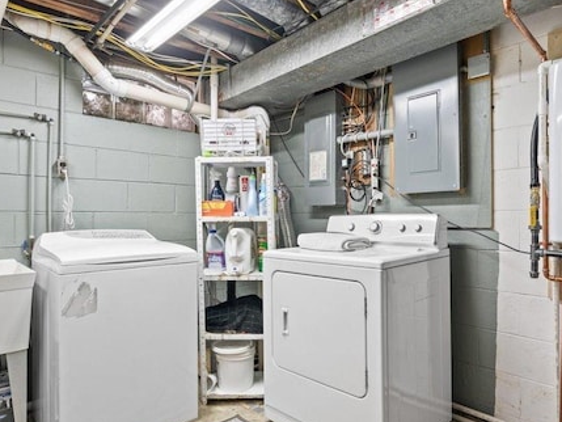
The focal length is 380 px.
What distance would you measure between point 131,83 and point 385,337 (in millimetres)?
2327

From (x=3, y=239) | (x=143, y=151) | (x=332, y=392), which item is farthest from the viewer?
(x=143, y=151)

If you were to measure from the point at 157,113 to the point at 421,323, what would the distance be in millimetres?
2420

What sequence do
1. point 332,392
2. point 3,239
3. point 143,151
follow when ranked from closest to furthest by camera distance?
point 332,392 < point 3,239 < point 143,151

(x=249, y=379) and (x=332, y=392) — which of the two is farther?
(x=249, y=379)

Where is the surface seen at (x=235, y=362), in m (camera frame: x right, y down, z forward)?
(-0.30, 1.00, 2.54)

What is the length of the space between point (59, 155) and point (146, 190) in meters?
0.60

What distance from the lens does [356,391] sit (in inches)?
67.9

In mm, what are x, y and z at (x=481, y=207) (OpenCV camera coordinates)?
(1131, -18, 2091)

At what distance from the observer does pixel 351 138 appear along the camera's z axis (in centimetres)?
272

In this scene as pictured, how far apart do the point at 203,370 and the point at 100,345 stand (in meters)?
0.82

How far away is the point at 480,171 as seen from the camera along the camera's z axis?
2106 millimetres

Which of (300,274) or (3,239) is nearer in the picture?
(300,274)

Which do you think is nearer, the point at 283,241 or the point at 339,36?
the point at 339,36

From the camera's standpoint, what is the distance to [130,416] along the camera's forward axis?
2.01 m

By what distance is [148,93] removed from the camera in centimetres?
274

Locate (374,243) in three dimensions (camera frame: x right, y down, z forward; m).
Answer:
(0.56, 0.19, 2.26)

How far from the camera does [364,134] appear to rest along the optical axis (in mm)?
2650

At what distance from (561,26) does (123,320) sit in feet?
8.60

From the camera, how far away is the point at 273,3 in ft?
6.87

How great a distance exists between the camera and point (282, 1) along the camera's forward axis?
212 cm

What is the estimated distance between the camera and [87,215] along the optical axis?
2.70 metres

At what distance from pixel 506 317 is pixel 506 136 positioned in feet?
3.22
